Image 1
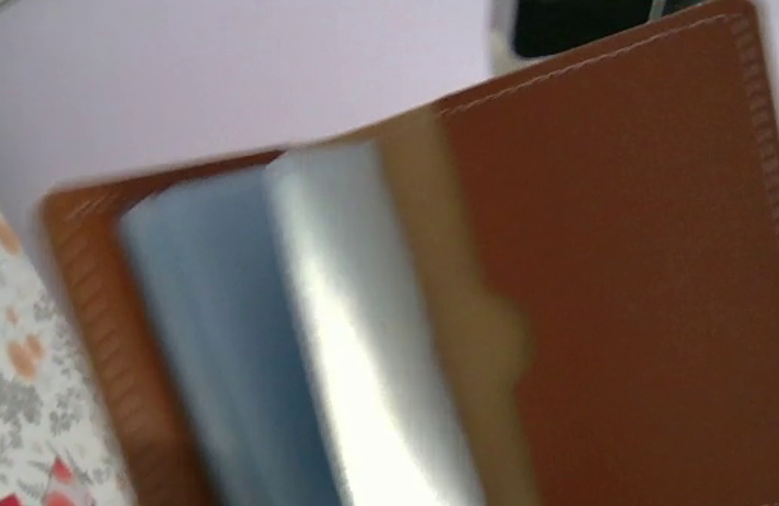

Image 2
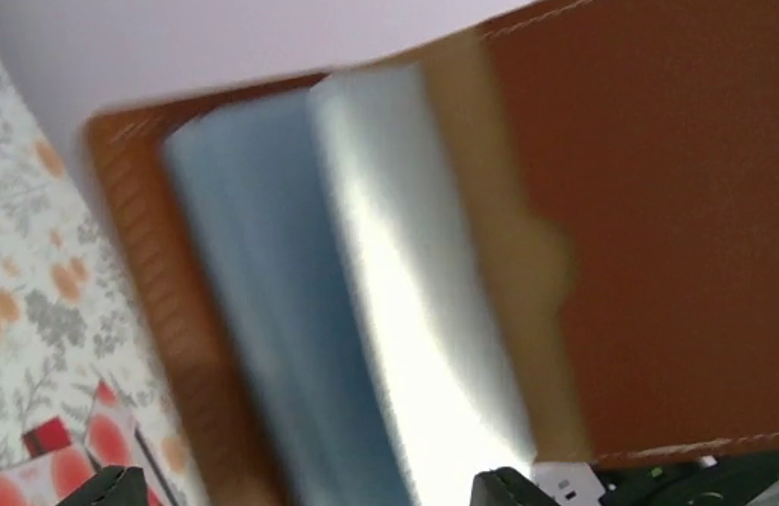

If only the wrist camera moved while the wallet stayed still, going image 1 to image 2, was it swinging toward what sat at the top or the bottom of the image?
the bottom
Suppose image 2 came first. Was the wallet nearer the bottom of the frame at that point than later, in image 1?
no
